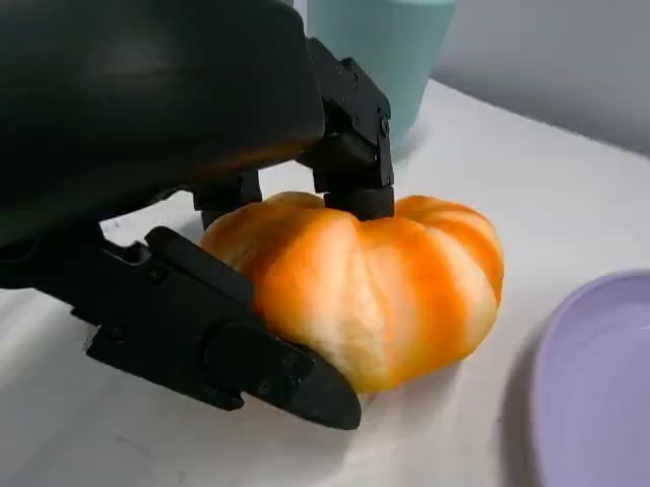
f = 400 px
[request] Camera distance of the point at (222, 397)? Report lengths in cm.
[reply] 8.7 centimeters
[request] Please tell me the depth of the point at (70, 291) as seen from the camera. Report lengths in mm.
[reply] 69 millimeters
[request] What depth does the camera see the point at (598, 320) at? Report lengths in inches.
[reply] 6.9 inches
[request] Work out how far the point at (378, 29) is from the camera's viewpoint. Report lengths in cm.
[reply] 18.5 centimeters
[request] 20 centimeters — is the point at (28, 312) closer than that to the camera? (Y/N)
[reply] Y
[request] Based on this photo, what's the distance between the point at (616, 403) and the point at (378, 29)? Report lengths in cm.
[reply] 18.9 centimeters
